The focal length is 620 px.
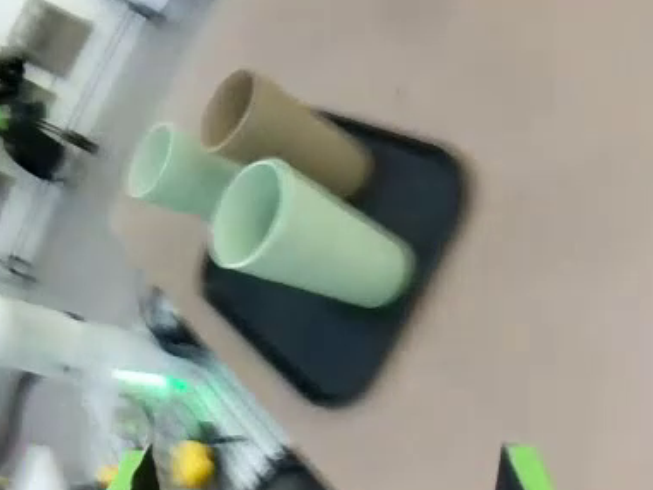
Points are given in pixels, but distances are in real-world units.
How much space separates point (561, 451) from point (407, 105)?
14.88 inches

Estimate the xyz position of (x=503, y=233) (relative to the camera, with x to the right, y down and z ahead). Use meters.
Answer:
(0.144, -0.010, 0.495)

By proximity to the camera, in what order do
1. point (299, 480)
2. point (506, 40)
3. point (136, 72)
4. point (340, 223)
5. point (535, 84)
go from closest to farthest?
point (340, 223) → point (535, 84) → point (506, 40) → point (299, 480) → point (136, 72)

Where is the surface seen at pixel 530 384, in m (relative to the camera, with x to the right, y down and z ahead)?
(0.151, 0.101, 0.432)

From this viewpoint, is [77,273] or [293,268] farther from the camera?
[77,273]

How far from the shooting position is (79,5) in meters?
3.779

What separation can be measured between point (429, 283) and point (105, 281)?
2790 millimetres

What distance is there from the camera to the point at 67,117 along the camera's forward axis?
3968 millimetres

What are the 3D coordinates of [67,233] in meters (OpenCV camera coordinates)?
(-1.648, -0.089, 3.736)

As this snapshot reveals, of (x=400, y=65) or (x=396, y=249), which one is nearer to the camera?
(x=396, y=249)

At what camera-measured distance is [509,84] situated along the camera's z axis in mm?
540

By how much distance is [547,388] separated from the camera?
1.380 ft

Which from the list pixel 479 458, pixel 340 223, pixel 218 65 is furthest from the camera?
pixel 218 65

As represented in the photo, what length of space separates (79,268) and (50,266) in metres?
0.558

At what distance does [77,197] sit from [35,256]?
2.157 feet

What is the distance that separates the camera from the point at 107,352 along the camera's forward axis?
0.950 m

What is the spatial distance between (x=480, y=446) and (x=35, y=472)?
3.568 feet

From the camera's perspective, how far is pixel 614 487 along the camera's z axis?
358mm

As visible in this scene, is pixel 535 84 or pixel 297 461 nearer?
pixel 535 84

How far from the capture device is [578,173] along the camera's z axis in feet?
1.514

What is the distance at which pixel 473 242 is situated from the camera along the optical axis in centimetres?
51.3

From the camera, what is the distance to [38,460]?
117.9 cm

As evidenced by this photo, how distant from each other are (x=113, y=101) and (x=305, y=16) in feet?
11.566
